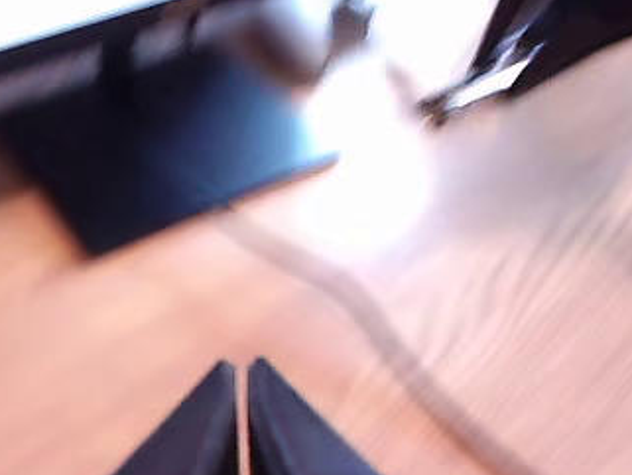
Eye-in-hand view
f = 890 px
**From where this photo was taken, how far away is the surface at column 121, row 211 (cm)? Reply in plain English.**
In camera coordinates, the surface at column 121, row 211 has a depth of 56.9 cm.

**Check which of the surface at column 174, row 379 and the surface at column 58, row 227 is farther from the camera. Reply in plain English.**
Between the surface at column 58, row 227 and the surface at column 174, row 379, the one that lies farther from the camera is the surface at column 58, row 227.

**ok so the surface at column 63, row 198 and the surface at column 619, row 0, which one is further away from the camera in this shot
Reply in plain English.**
In terms of distance to the camera, between the surface at column 63, row 198 and the surface at column 619, row 0 the larger belongs to the surface at column 63, row 198.

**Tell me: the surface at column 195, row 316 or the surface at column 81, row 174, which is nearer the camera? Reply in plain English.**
When the surface at column 195, row 316 and the surface at column 81, row 174 are compared by distance to the camera, the closer is the surface at column 195, row 316.

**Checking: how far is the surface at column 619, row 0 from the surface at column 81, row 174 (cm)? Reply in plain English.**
The distance of the surface at column 619, row 0 from the surface at column 81, row 174 is about 38.3 cm.

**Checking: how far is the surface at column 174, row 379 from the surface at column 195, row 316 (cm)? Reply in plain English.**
The straight-line distance between the surface at column 174, row 379 and the surface at column 195, row 316 is 5.1 cm.

